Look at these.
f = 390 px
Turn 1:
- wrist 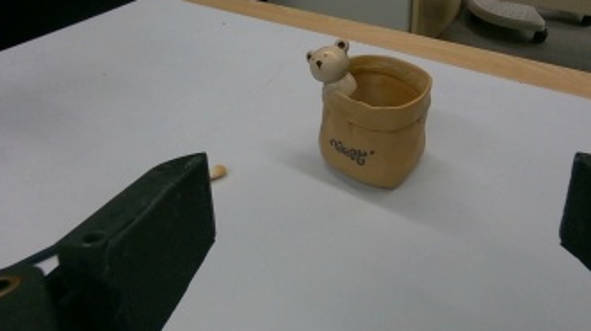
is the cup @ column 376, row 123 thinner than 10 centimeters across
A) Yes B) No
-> A
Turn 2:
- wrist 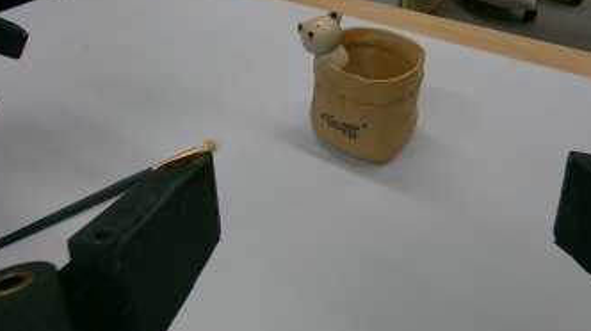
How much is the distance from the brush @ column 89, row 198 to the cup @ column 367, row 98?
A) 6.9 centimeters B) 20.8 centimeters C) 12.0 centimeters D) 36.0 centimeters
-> B
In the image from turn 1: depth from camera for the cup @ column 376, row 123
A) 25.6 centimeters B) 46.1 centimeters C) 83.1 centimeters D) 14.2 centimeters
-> A
